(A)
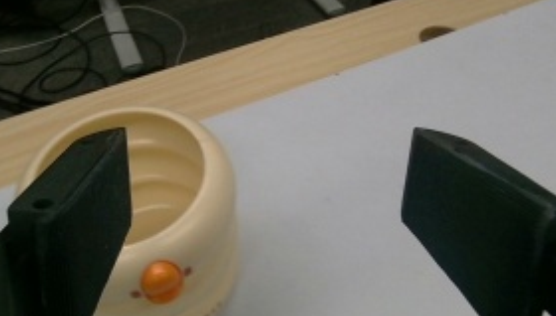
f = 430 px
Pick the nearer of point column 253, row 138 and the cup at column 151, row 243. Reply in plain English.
The cup at column 151, row 243, I think.
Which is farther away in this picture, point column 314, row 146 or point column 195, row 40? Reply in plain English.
That's point column 195, row 40.
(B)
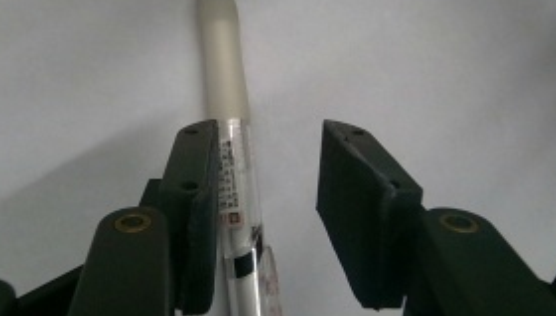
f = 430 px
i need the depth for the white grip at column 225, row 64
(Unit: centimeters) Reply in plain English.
It's 12.2 centimeters away.
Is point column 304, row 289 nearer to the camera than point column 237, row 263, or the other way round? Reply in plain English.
Point column 237, row 263 is nearer the lens.
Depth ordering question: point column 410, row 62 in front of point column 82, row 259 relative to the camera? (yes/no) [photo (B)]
no
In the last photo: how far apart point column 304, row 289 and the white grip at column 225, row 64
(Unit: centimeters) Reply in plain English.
Around 7.1 centimeters, point to point.
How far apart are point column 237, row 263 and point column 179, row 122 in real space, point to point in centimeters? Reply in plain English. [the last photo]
Approximately 4.5 centimeters.
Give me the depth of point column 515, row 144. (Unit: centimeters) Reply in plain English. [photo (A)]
I'd say 34.2 centimeters.
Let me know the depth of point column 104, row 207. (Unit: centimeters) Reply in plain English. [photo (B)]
10.9 centimeters, roughly.
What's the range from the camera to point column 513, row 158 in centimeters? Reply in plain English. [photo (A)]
I'd estimate 33.3 centimeters.
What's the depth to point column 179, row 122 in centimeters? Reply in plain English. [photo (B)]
The camera is 12.2 centimeters from point column 179, row 122.
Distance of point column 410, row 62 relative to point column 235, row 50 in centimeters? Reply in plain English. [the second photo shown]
Looks like 7.5 centimeters.
